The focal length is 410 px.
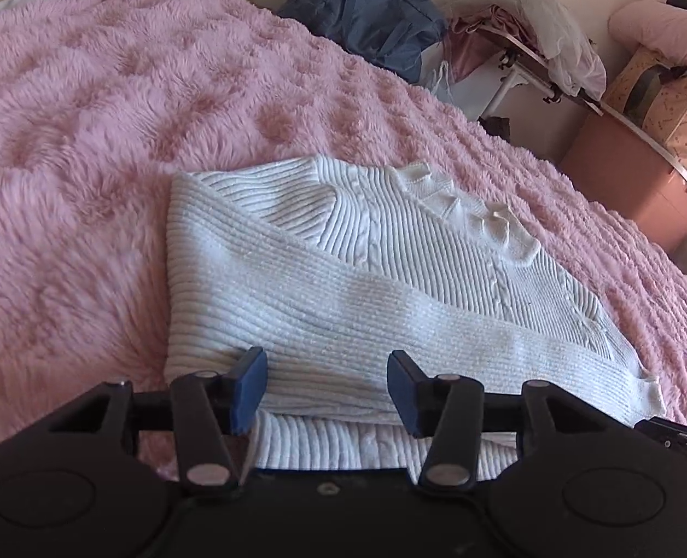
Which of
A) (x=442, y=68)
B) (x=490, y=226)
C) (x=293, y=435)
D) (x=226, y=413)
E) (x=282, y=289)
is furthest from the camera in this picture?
(x=442, y=68)

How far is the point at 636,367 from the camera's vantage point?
1.058 feet

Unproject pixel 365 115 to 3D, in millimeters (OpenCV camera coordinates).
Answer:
(23, -168, 398)

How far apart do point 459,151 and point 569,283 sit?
0.22m

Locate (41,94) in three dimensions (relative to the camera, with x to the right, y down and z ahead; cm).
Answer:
(-19.6, -11.8, 19.3)

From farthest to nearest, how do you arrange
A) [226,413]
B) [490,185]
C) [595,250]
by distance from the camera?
[595,250], [490,185], [226,413]

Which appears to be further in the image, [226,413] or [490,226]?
[490,226]

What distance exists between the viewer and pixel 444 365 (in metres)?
0.20

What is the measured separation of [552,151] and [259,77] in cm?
160.6

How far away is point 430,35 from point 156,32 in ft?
3.66

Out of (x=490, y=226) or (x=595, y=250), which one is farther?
(x=595, y=250)

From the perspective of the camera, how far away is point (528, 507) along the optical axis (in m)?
0.05

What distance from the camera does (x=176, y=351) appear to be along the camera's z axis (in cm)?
14.4

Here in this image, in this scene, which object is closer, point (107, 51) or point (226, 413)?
point (226, 413)

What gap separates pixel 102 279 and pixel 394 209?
0.21 meters

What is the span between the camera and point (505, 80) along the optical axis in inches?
49.64

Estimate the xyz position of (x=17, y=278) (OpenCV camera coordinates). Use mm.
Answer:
(-131, 1, 126)

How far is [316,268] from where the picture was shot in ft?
0.68

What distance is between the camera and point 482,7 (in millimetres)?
1109

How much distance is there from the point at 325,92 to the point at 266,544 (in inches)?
18.29

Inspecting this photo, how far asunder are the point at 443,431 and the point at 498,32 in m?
1.36

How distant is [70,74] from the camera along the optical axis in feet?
0.72

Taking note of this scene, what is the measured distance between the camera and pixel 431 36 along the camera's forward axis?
1.17 metres
